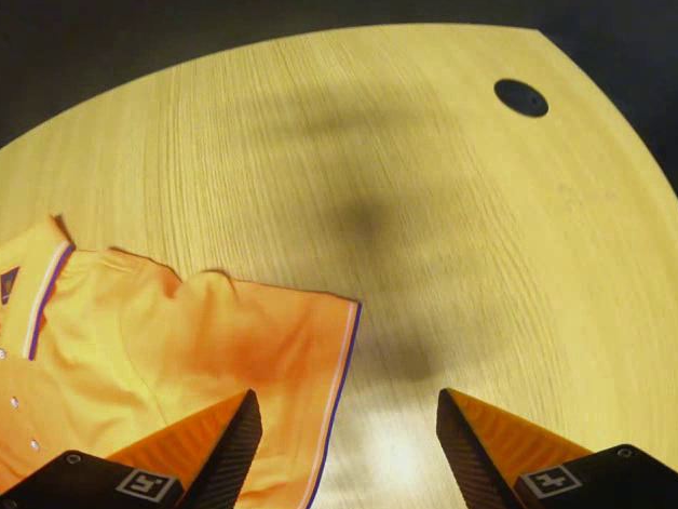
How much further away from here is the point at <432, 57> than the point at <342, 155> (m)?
0.041 meters
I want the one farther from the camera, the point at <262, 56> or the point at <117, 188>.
the point at <262, 56>
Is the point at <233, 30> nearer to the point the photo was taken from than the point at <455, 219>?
nope
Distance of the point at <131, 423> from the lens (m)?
0.167 meters
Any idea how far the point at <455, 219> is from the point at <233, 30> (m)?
0.278 meters
